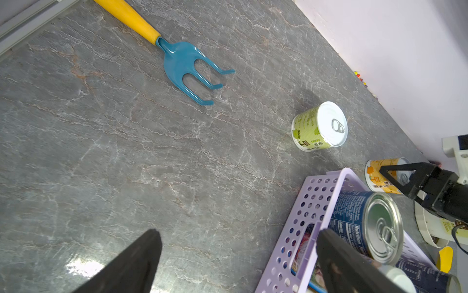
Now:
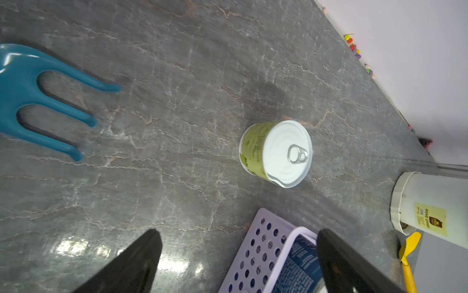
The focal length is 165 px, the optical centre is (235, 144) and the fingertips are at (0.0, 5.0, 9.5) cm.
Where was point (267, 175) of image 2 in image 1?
[320, 133]
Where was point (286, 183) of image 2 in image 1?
[333, 144]
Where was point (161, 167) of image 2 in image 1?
[245, 127]
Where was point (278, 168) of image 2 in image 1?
[327, 132]
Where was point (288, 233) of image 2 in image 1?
[338, 176]
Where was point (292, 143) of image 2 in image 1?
[334, 118]
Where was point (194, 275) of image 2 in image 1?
[261, 218]
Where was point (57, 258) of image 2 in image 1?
[182, 170]
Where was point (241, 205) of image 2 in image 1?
[293, 171]
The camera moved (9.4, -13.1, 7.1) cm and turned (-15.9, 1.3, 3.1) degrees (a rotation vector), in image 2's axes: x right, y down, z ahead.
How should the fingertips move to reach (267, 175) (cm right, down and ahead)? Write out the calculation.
In image 1: (320, 133)
Lens distortion: small
Without the rotation = (320, 133) rotated by (15.9, -1.3, -3.1) degrees = (318, 80)
Disparity in y = 80 - 175 = -95 px
Pixels from centre = 80 - 144 = -64 px
Depth = (focal length * move down - pixels from centre * move ahead) / disparity = (165 * (-13.1) - (-64) * 7.1) / (-95) = (-2161.5 - (-454.4)) / (-95) = -1707.1 / (-95) = 18.0 cm
Right of the camera ~ 3.4 cm
Down from the camera ~ 3.2 cm
From the fingertips = (right, down, depth) - fingertips = (3.4, 3.2, 18.0) - (0.0, 5.0, 9.5) = (3.4, -1.8, 8.5) cm
Would the fingertips close on that exact spot? no
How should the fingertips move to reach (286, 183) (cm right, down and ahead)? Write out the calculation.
In image 1: (333, 144)
Lens distortion: small
Without the rotation = (333, 144) rotated by (15.9, -1.3, -3.1) degrees = (331, 92)
Disparity in y = 92 - 183 = -91 px
Pixels from centre = 92 - 144 = -52 px
Depth = (focal length * move down - pixels from centre * move ahead) / disparity = (165 * (-13.1) - (-52) * 7.1) / (-91) = (-2161.5 - (-369.2)) / (-91) = -1792.3 / (-91) = 19.7 cm
Right of the camera ~ 6.0 cm
Down from the camera ~ 4.4 cm
From the fingertips = (right, down, depth) - fingertips = (6.0, 4.4, 19.7) - (0.0, 5.0, 9.5) = (6.0, -0.6, 10.2) cm
Would the fingertips close on that exact spot? no
